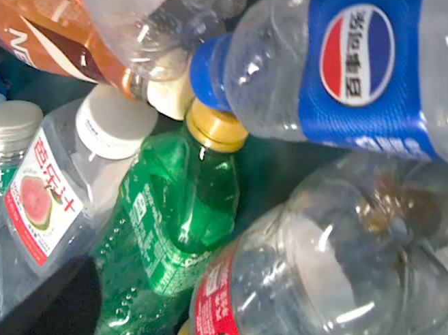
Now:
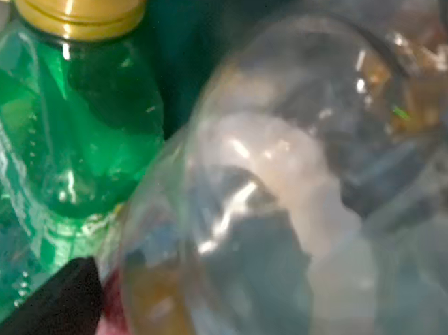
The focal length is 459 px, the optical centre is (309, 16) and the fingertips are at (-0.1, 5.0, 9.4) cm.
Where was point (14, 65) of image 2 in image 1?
[168, 155]
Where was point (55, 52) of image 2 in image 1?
[197, 153]
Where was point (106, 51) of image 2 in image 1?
[219, 158]
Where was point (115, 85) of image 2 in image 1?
[214, 179]
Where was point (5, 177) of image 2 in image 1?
[140, 221]
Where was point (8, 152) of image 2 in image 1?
[150, 205]
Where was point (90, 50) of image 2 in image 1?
[213, 156]
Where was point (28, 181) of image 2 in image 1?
[162, 225]
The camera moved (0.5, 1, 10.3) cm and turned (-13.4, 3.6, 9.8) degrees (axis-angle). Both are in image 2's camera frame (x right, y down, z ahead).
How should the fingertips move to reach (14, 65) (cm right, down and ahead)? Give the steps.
Match in image 1: (168, 155)
Lens distortion: small
With the camera's turn undone = (168, 155) rotated by (13.4, -3.6, -9.8) degrees = (160, 69)
Disparity in x = 160 − 14 = 146 px
Pixels from centre = 160 − 309 = -149 px
Depth = (focal length × move right − pixels from centre × move ahead) / disparity = (459 × 0.5 − (-149) × 10.3) / 146 = (229.5 − (-1534.7)) / 146 = 1764.2 / 146 = 12.1 cm
Right of the camera = (x − centre x) × depth / focal length = (14 − 309) × 12.1 / 459 = -7.8 cm
Down from the camera = (y − centre y) × depth / focal length = (65 − 16) × 12.1 / 459 = 1.3 cm
From the fingertips = (right, down, depth) − fingertips = (-7.8, 1.3, 12.1) − (-0.1, 5.0, 9.4) = (-7.7, -3.7, 2.7) cm
Between the fingers? no
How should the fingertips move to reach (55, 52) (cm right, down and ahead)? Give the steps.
Match in image 1: (197, 153)
Lens distortion: small
With the camera's turn undone = (197, 153) rotated by (13.4, -3.6, -9.8) degrees = (187, 62)
Disparity in x = 187 − 55 = 132 px
Pixels from centre = 187 − 309 = -122 px
Depth = (focal length × move right − pixels from centre × move ahead) / disparity = (459 × 0.5 − (-122) × 10.3) / 132 = (229.5 − (-1256.6)) / 132 = 1486.1 / 132 = 11.3 cm
Right of the camera = (x − centre x) × depth / focal length = (55 − 309) × 11.3 / 459 = -6.3 cm
Down from the camera = (y − centre y) × depth / focal length = (52 − 16) × 11.3 / 459 = 0.9 cm
From the fingertips = (right, down, depth) − fingertips = (-6.3, 0.9, 11.3) − (-0.1, 5.0, 9.4) = (-6.2, -4.1, 1.9) cm
Between the fingers? no
